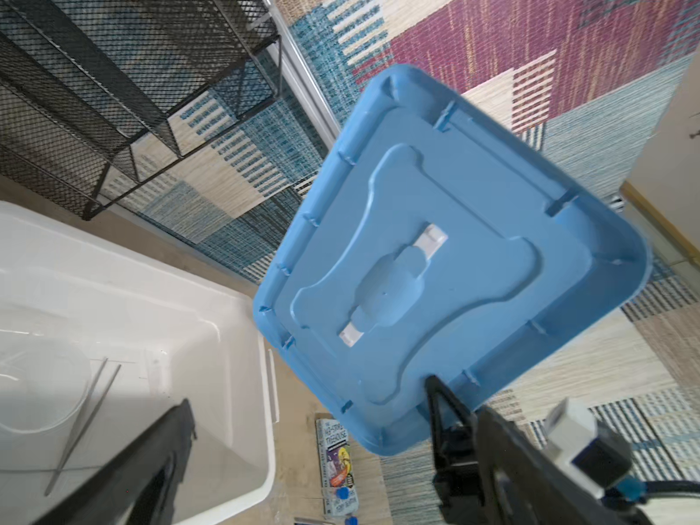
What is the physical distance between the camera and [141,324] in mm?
396

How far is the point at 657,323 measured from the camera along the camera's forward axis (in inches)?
28.65

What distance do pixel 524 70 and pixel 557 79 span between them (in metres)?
0.071

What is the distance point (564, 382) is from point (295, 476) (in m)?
0.666

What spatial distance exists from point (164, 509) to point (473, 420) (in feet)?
0.892

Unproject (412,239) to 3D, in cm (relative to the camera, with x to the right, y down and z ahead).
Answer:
(5.7, -2.1, 27.9)

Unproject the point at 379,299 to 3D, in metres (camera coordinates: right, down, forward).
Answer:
(0.029, 0.035, 0.307)

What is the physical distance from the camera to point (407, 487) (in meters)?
0.801

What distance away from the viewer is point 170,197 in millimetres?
529

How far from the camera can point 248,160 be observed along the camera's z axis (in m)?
0.513

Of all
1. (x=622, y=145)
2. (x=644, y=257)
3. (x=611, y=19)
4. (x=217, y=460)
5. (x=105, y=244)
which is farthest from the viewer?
(x=622, y=145)

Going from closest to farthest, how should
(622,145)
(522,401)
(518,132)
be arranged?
(518,132), (622,145), (522,401)

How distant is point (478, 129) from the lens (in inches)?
8.96

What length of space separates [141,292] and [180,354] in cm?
16.9

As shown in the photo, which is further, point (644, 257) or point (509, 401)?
point (509, 401)

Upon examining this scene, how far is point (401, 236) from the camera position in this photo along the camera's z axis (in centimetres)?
28.3

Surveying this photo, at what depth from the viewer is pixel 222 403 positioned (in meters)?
0.407

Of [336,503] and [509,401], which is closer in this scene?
[336,503]

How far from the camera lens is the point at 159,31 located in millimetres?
341

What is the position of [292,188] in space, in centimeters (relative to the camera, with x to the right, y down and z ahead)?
(-11.7, -13.9, 58.7)

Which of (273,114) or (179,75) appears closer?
(179,75)

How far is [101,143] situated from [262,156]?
0.759 feet

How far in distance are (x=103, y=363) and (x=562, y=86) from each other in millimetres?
804
